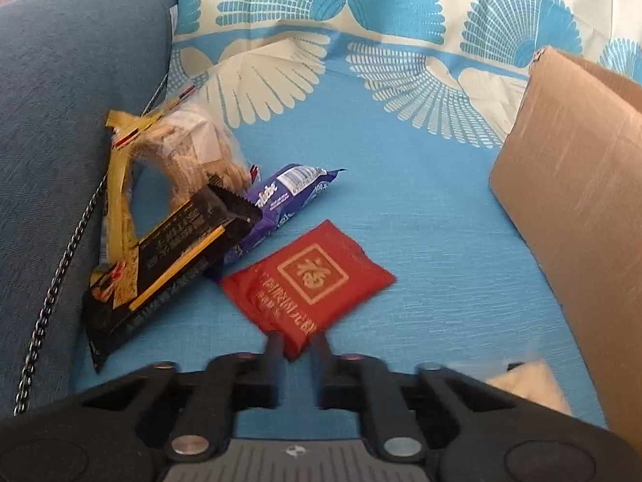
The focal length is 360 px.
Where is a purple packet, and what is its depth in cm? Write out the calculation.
Location: (281, 200)
Opposite edges: (253, 183), (286, 223)
Size in the image = √((286 − 253)² + (223 − 183)²) = 52 px
True size ≈ 3.2 cm
Depth = focal length × true size / size in the image = 360 × 3.2 / 52 = 22.2 cm
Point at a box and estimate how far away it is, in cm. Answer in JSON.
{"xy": [601, 229], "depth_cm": 15.3}
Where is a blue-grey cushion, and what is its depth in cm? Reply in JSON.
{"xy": [18, 147], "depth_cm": 11.7}
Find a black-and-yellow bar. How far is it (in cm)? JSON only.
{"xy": [164, 263], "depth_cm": 16.6}
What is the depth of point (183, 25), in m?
0.33
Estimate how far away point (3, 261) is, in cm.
10.8
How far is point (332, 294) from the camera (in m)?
0.18
